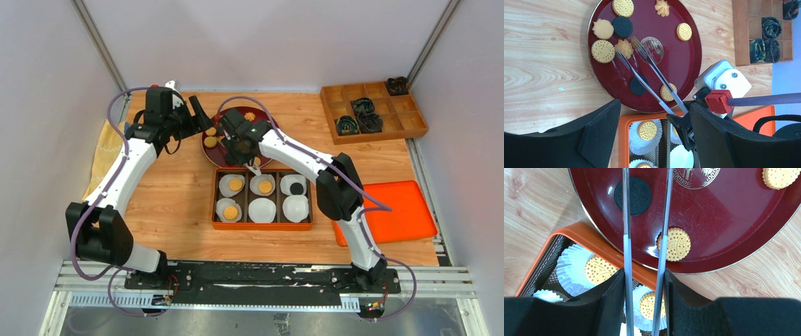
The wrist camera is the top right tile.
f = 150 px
**Question:** left or right to line up w/ the small round cookies at (x=603, y=51)?
**Answer:** Left

**Question:** How far the fingers are from the dark red round plate at (x=679, y=66)? Round it.
**Answer:** ~0.29 m

**Question:** what's the forward distance to the small round cookies at (x=603, y=51) from the fingertips along the approach axis
Round it.
**Answer:** ~0.17 m

